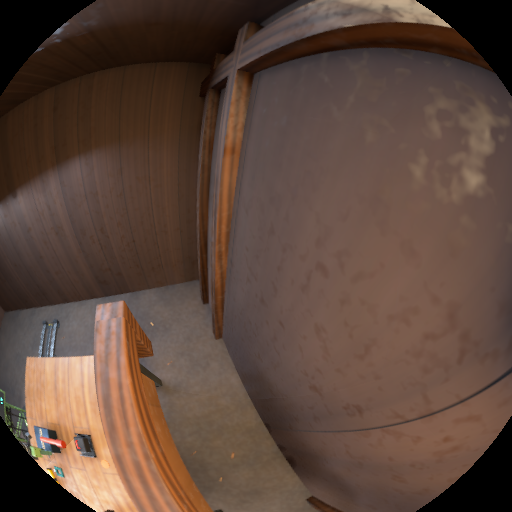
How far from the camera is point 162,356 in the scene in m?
1.355

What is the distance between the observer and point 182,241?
1.731m

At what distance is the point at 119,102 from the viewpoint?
0.684 m

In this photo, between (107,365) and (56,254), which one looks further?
(56,254)

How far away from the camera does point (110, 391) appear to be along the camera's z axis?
30.7cm

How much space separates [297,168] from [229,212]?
1.567 feet

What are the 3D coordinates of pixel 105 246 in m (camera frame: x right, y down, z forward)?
(-1.442, -0.091, 1.322)

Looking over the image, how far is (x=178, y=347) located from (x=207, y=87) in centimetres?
207.3

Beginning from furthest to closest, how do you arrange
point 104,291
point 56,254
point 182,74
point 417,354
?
point 104,291, point 56,254, point 182,74, point 417,354

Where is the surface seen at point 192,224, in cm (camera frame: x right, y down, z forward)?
(-61.3, -30.4, 166.5)

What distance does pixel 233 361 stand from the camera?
1430 mm

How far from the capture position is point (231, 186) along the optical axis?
73.3cm

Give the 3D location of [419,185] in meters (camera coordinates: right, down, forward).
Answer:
(0.228, -0.098, 0.167)

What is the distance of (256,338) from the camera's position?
812 millimetres

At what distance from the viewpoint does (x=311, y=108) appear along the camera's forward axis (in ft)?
0.975

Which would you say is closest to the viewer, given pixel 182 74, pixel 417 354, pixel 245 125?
pixel 417 354

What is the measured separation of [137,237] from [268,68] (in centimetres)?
165.1

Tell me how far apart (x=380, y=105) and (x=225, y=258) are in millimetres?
935

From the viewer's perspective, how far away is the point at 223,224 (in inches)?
33.18

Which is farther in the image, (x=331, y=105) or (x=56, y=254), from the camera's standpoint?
(x=56, y=254)

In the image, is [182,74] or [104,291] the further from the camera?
[104,291]

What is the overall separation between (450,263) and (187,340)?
73.55 inches

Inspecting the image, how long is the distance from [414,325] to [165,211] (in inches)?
67.59
